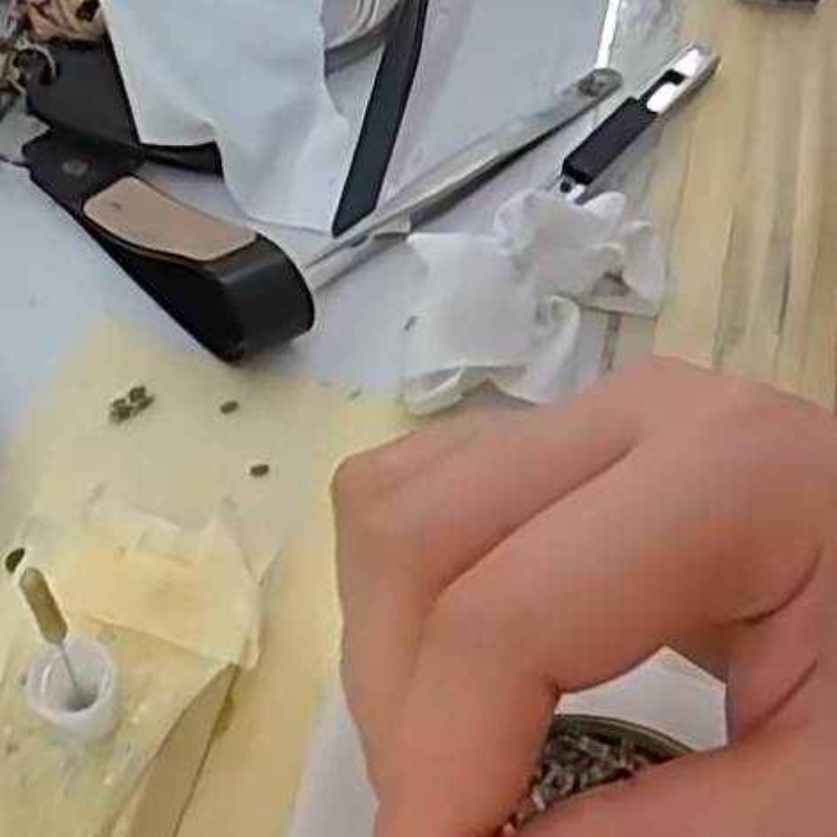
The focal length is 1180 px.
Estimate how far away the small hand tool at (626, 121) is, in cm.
33.7
